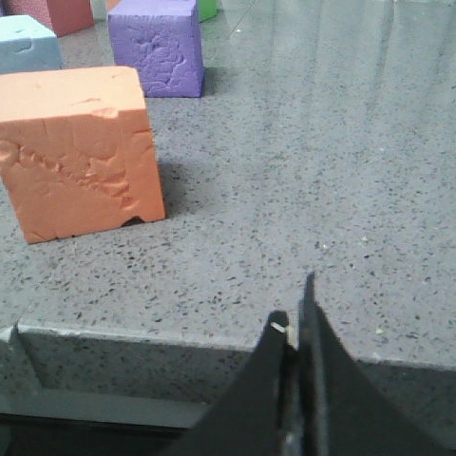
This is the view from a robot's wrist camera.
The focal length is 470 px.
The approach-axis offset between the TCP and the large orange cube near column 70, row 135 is 96 mm.
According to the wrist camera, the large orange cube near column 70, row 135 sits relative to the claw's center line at 34 mm up.
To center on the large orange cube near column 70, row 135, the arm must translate left.
